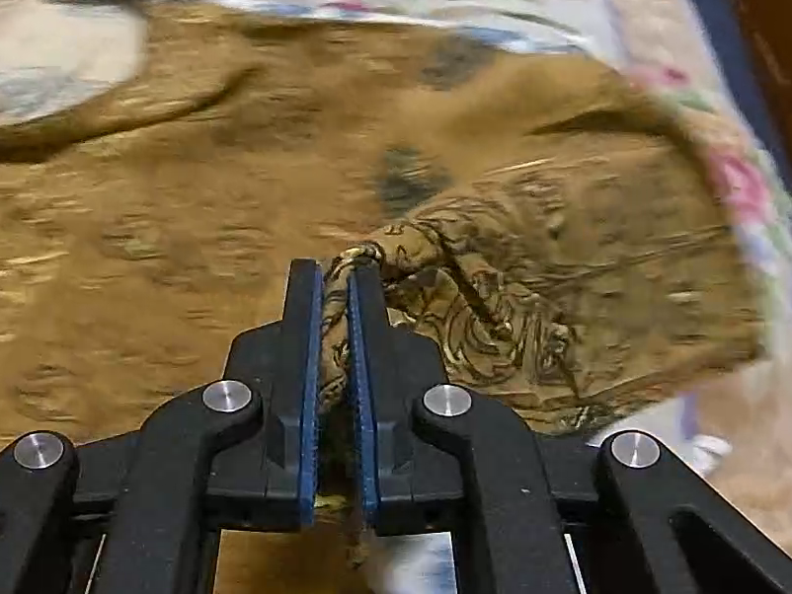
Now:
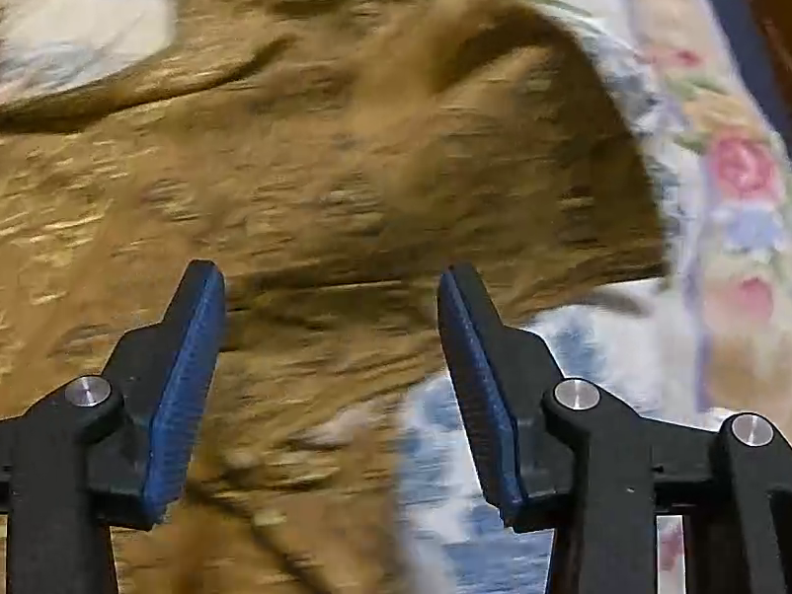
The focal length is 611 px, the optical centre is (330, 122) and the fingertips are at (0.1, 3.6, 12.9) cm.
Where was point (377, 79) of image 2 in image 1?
[351, 109]
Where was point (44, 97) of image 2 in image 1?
[8, 126]
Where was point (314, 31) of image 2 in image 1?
[286, 58]
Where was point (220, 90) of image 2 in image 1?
[187, 121]
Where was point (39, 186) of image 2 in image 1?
[2, 219]
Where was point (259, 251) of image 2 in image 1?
[222, 293]
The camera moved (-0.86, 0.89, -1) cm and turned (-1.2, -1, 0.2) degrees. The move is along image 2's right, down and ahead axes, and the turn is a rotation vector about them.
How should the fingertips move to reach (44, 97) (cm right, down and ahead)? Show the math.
Same point in image 1: (8, 126)
Lens distortion: too large to triangulate
Depth by eye ≈ 26.9 cm
Right of the camera ≈ -13.6 cm
Down from the camera ≈ -1.2 cm
From the fingertips = (right, down, depth) − fingertips = (-13.6, -1.2, 26.9) − (0.1, 3.6, 12.9) = (-13.7, -4.8, 14.0) cm
Between the fingers? no
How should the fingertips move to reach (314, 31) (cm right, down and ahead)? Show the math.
Same point in image 1: (286, 58)
Lens distortion: small
Without the rotation = (286, 58) rotated by (1.2, 1, -0.2) degrees = (296, 45)
Disparity in x = 296 − 314 = -18 px
Pixels from centre = 296 − 330 = -34 px
Depth = (focal length × move right − pixels from centre × move ahead) / disparity = (611 × (-0.86) − (-34) × (-1)) / (-18) = (-525.46 − 34) / (-18) = -559.46 / (-18) = 31.1 cm
Right of the camera = (x − centre x) × depth / focal length = (314 − 330) × 31.1 / 611 = -0.8 cm
Down from the camera = (y − centre y) × depth / focal length = (31 − 122) × 31.1 / 611 = -4.6 cm
From the fingertips = (right, down, depth) − fingertips = (-0.8, -4.6, 31.1) − (0.1, 3.6, 12.9) = (-0.9, -8.2, 18.2) cm
Between the fingers? no
